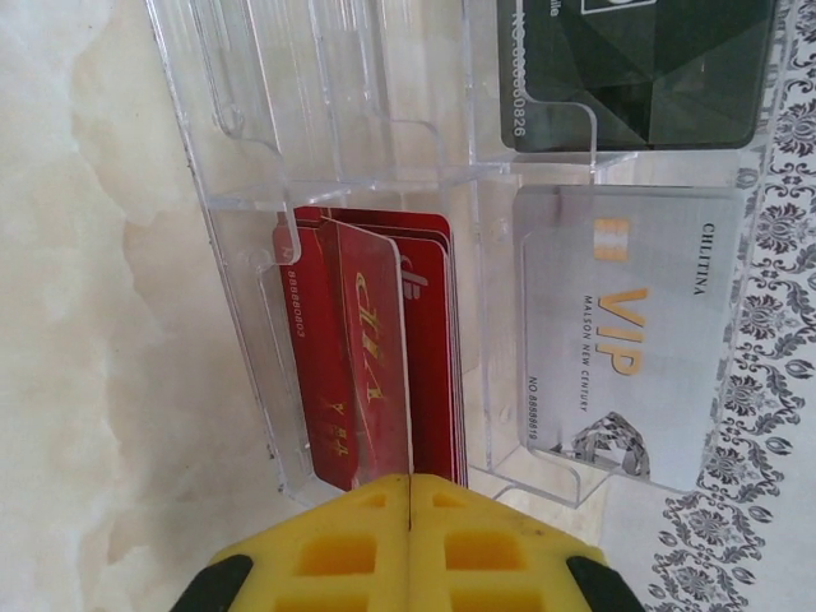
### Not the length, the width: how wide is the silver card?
5.2 centimetres

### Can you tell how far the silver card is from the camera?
12.7 centimetres

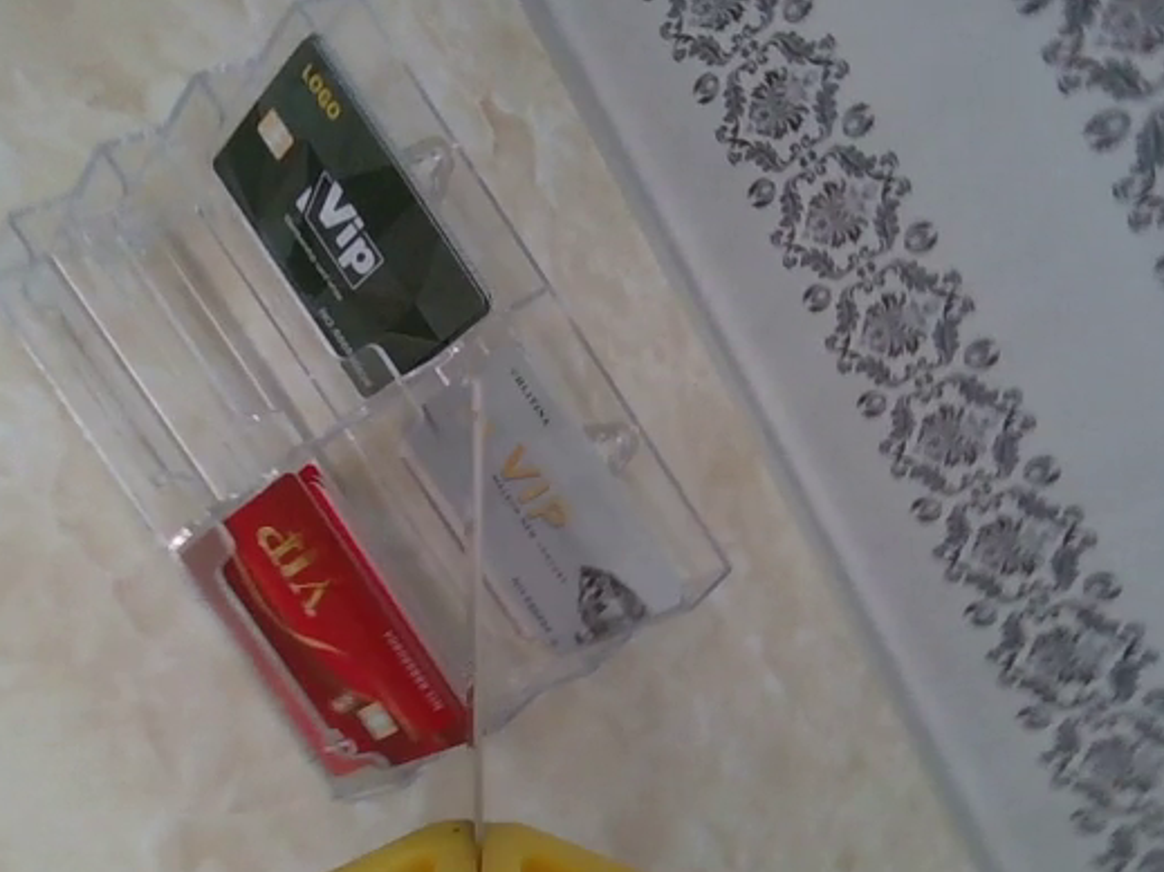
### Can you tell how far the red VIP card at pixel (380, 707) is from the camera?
26.0 centimetres

